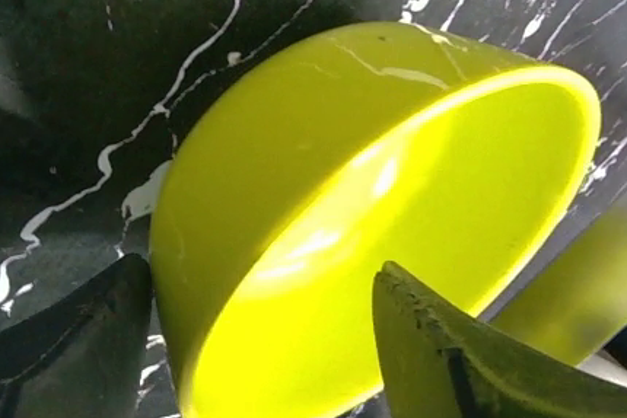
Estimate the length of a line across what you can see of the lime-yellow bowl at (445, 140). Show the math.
Actual size ≈ 8.4 cm
Edges: (168, 344), (533, 61)
Size in the image = √((533 − 168)² + (344 − 61)²) = 462 px
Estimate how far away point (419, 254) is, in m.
0.183
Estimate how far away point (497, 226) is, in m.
0.170
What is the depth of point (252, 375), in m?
0.169
